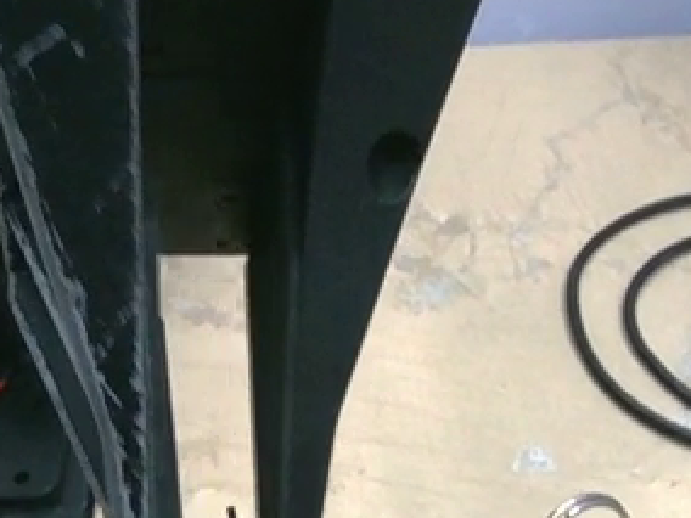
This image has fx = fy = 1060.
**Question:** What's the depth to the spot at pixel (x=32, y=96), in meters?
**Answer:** Estimated at 0.126m.

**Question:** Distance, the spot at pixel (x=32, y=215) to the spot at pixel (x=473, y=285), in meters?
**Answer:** Straight line: 0.397m.

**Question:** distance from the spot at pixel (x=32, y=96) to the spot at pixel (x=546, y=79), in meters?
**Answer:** approx 0.564m

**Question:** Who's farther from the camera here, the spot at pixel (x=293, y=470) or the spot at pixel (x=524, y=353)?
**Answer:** The spot at pixel (x=524, y=353) is deeper.

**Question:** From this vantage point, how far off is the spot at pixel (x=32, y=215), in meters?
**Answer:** 0.137m.

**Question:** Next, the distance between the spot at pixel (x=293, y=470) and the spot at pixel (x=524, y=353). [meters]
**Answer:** I'd say 0.342m.

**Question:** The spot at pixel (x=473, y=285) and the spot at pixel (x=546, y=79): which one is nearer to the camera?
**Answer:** Going with the spot at pixel (x=473, y=285).

